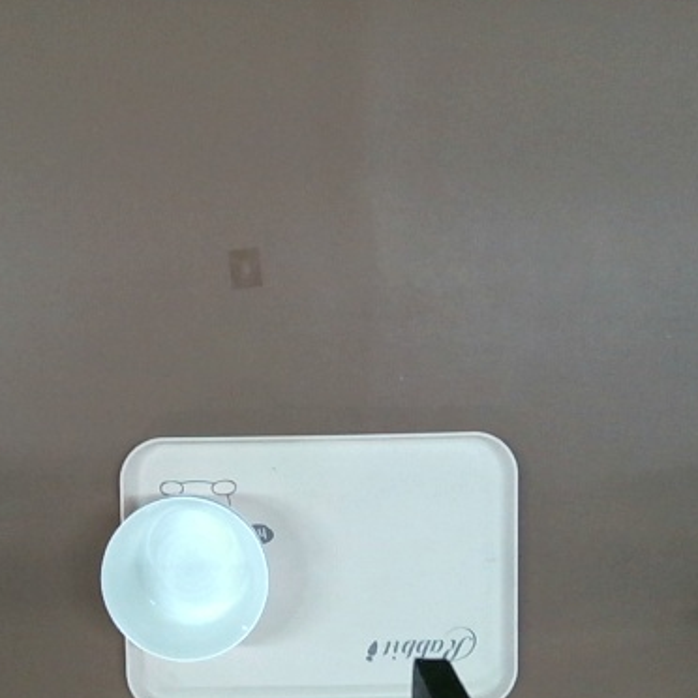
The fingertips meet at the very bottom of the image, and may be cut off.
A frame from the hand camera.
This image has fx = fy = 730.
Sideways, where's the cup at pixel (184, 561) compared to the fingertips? left 3.7 centimeters
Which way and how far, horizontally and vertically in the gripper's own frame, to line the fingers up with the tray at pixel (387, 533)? right 12.0 centimeters, down 7.7 centimeters
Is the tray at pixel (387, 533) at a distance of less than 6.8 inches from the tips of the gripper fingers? no
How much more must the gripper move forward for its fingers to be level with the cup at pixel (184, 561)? about 38.5 centimeters
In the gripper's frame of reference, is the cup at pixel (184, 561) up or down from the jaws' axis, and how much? down 9.6 centimeters
